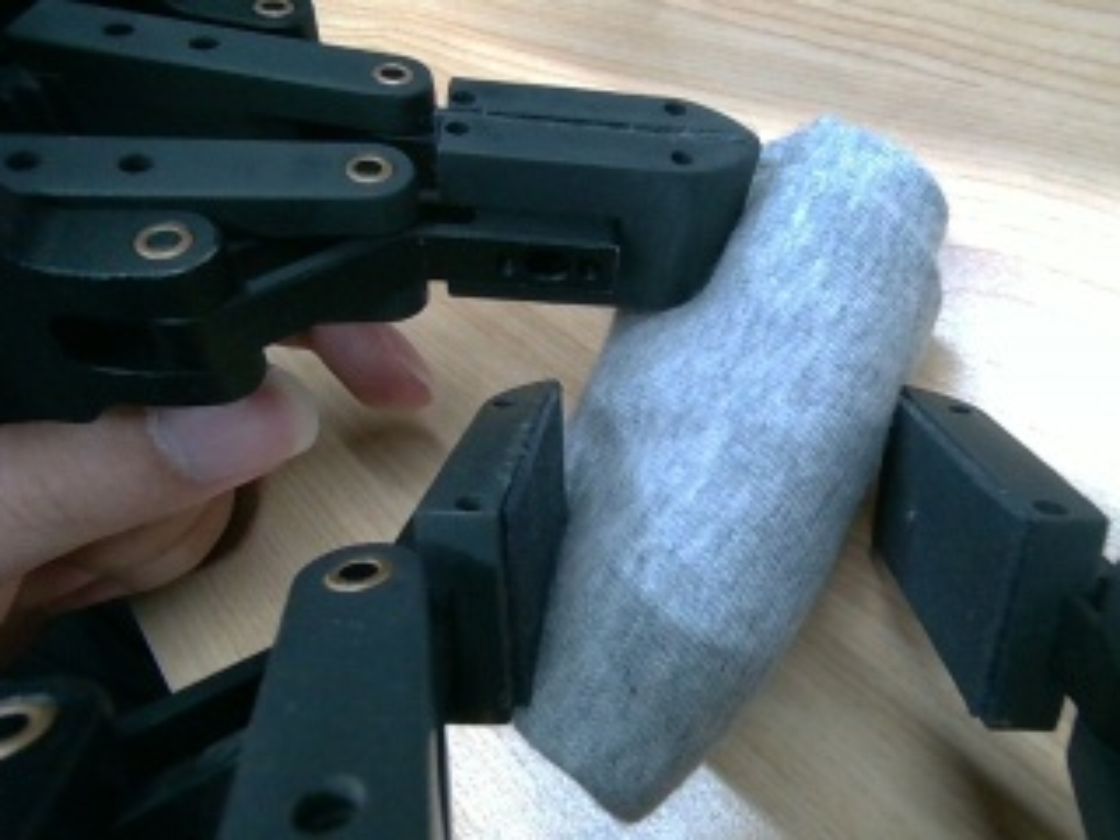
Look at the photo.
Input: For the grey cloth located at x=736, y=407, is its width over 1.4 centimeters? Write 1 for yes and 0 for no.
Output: 1
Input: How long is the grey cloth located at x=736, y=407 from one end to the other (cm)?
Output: 7.9 centimeters
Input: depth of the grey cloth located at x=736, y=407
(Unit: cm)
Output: 8.0 centimeters
